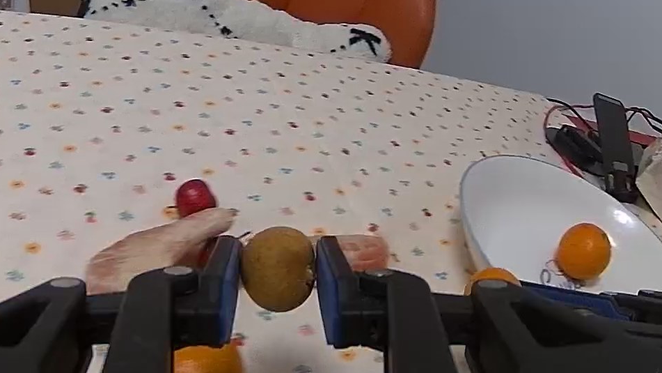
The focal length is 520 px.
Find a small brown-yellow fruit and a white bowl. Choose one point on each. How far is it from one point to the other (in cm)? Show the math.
Small brown-yellow fruit: at (276, 268), depth ≈ 14.4 cm
White bowl: at (516, 202), depth ≈ 35.8 cm
Gap in the image plane ≈ 17.8 cm
Depth gap = 35.8 − 14.4 = 21.4 cm
Total distance = √(gap in the image plane² + depth gap²) = √(17.8² + 21.4²) = 27.8 cm
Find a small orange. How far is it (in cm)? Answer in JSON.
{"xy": [582, 256], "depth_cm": 30.0}
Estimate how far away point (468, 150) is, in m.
0.443
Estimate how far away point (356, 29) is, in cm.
76.0
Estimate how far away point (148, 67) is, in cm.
41.9
